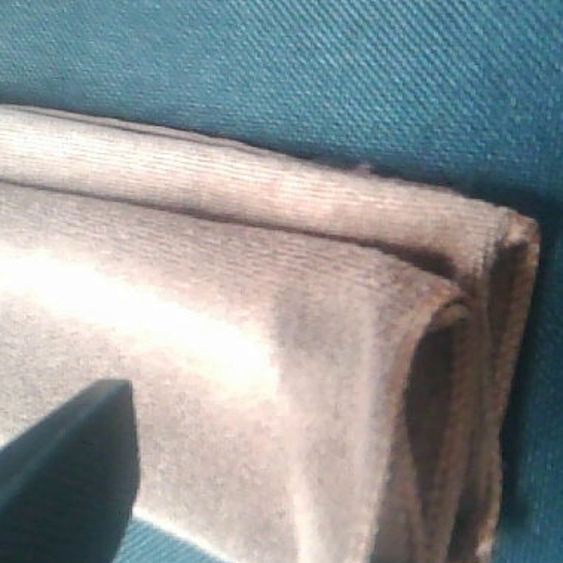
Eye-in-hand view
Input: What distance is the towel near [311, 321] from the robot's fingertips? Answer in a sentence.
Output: The separation between the fingertips and the towel near [311, 321] measures 23 millimetres.
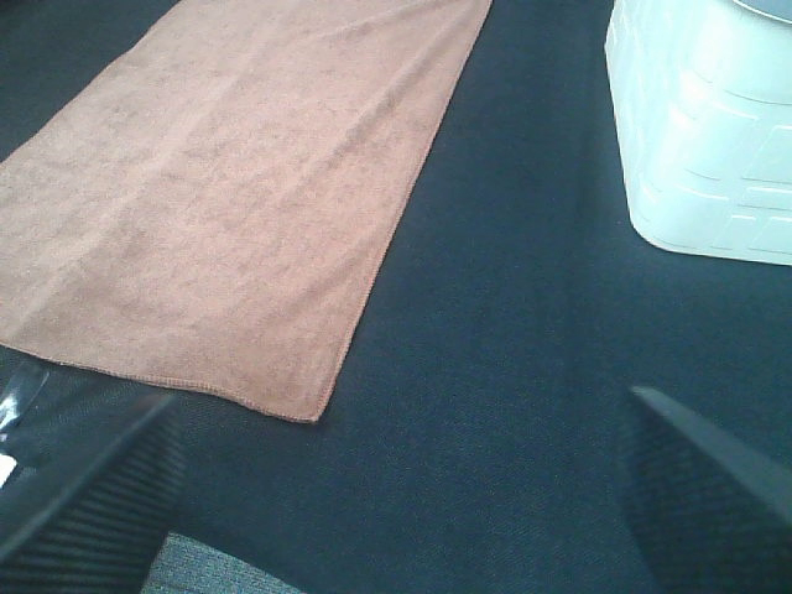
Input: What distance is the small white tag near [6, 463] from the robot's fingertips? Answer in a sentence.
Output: The separation between the fingertips and the small white tag near [6, 463] measures 309 millimetres.
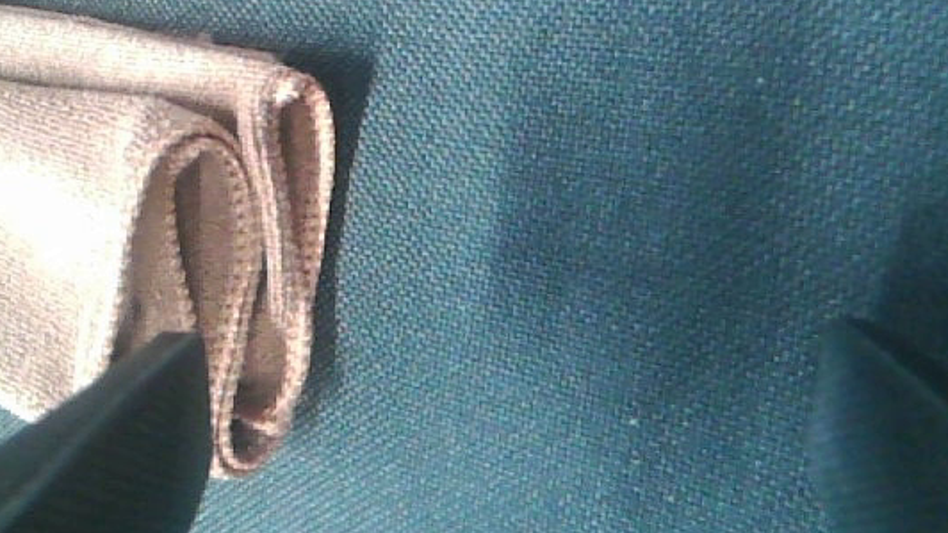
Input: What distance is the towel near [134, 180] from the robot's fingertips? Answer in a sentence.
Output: The separation between the fingertips and the towel near [134, 180] measures 74 millimetres.
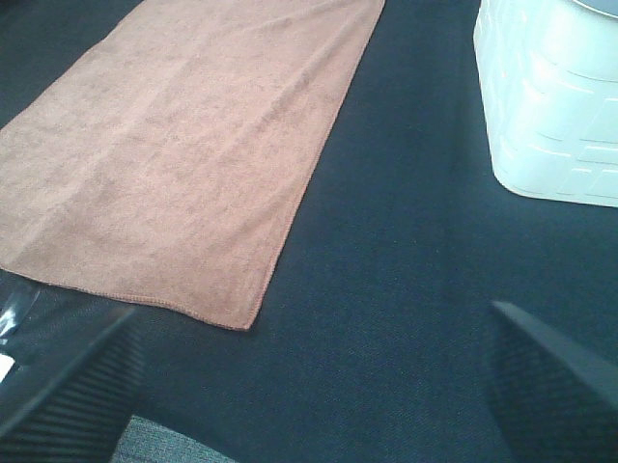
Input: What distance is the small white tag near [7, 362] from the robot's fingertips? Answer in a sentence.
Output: The separation between the fingertips and the small white tag near [7, 362] measures 309 millimetres.
